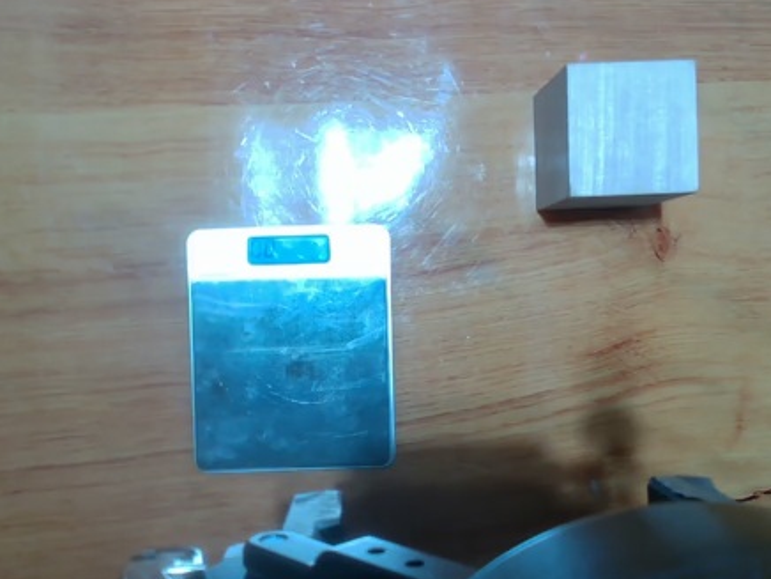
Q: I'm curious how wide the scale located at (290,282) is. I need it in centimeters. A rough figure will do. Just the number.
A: 10
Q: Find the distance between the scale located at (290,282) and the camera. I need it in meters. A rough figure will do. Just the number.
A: 0.41
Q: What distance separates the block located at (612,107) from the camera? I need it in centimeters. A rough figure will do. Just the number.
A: 36
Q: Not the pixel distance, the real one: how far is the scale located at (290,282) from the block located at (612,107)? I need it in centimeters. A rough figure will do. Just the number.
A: 18
